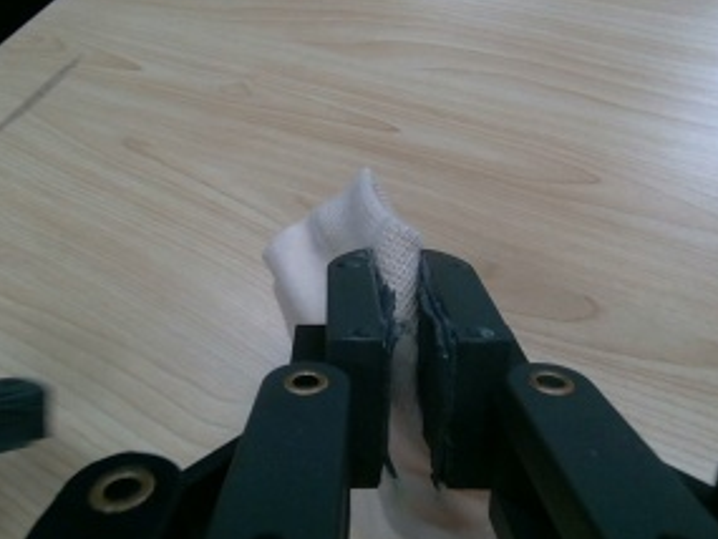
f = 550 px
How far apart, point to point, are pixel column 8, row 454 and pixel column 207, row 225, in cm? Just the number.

12.5

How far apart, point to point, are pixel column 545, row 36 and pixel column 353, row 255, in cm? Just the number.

24.7

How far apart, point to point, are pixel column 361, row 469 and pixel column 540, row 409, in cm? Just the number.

2.8

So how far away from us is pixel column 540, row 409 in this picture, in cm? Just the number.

6.8

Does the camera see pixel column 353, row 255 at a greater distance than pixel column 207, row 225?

No

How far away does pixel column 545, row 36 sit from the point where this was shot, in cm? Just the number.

29.7

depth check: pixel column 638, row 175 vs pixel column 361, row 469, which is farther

pixel column 638, row 175

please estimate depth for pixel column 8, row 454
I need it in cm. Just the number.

21.3

